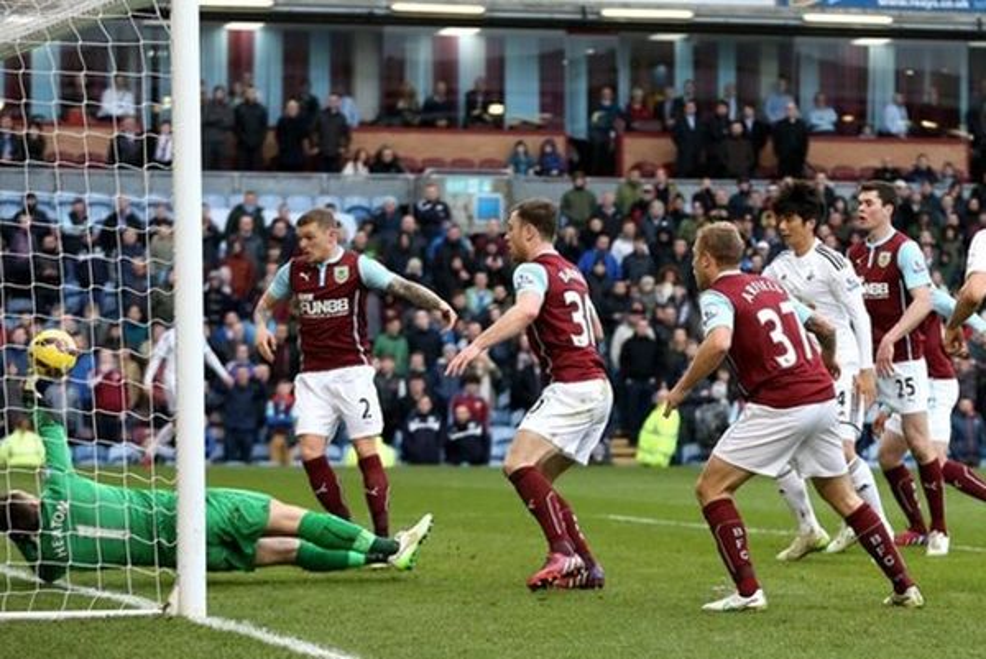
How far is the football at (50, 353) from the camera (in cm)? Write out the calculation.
Opposite edges: (28, 352), (78, 352)
True size ≈ 26.6 cm
Size in the image = 78 − 28 = 50 px
Focal length ≈ 2140 px
Distance from the camera = focal length × true size / size in the image = 2140 × 26.6 / 50 = 1138.5 cm
